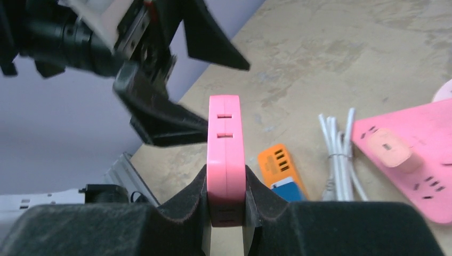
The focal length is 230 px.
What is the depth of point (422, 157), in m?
0.249
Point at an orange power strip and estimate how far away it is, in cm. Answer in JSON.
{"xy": [276, 165], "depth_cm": 35.2}
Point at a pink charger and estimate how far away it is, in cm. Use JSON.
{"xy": [226, 176], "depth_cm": 9.5}
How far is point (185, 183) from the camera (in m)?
0.472
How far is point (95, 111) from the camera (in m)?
0.568
